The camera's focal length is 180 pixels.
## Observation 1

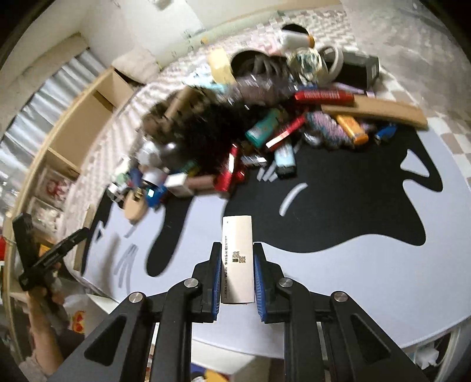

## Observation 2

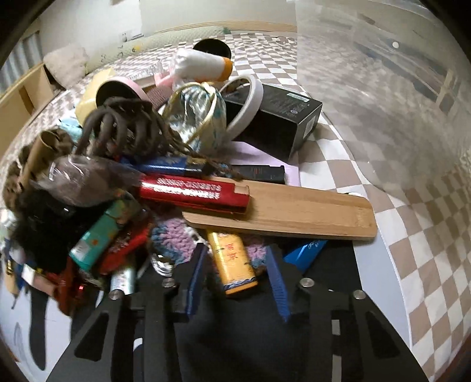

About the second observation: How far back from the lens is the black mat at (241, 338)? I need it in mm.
100 millimetres
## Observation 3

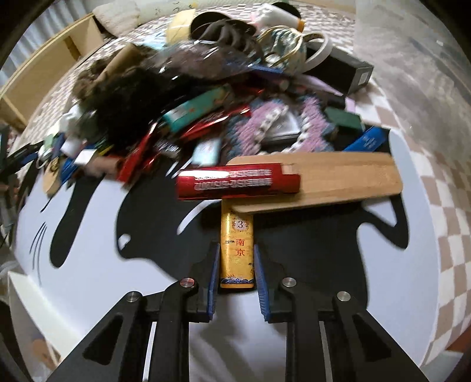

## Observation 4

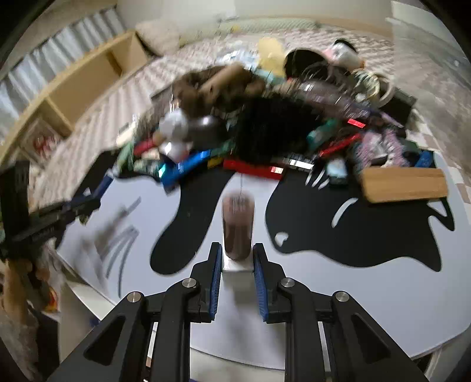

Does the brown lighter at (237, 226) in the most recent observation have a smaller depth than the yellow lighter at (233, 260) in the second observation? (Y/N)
Y
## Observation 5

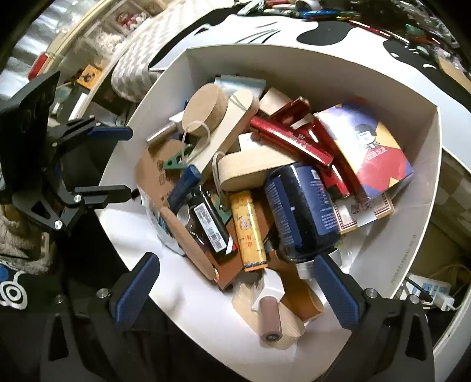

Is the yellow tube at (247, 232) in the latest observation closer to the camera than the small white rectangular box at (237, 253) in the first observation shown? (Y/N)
N
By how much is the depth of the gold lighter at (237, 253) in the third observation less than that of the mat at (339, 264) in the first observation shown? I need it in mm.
20 millimetres
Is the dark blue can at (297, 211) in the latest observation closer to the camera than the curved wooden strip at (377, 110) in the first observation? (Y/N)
Y
